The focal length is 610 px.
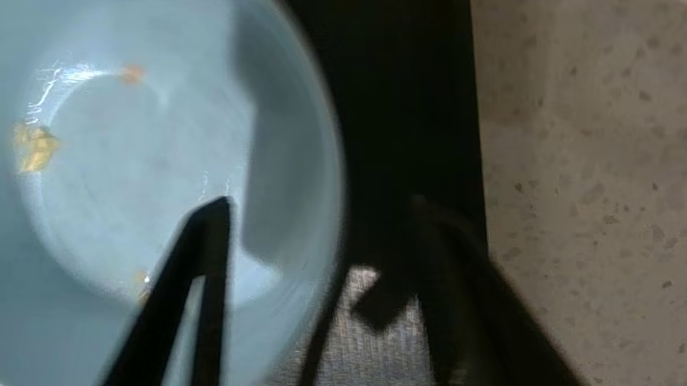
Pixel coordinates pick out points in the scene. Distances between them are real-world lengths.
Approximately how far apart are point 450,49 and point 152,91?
0.283 ft

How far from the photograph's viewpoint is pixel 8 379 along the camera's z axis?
15.9 cm

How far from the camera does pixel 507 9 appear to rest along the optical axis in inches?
6.87

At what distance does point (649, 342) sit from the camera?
0.184 m

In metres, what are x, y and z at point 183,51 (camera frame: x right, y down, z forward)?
(-0.046, -0.041, 0.177)

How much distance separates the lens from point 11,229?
0.184 metres

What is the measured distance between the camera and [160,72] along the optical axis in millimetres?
180

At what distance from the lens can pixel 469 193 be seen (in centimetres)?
18.0

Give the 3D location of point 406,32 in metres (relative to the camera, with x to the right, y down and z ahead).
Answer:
(0.017, -0.044, 0.176)

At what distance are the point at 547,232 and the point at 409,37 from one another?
68mm

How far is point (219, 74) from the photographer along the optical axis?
180 mm

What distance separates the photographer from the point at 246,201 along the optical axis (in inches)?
7.29

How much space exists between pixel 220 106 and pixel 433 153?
6.3cm

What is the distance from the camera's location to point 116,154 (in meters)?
0.188

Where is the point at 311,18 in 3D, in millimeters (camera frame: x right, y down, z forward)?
(-9, -49, 176)

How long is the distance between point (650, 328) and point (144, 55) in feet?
0.545

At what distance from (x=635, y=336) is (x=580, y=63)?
7.9cm

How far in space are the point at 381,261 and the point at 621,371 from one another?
0.077 meters
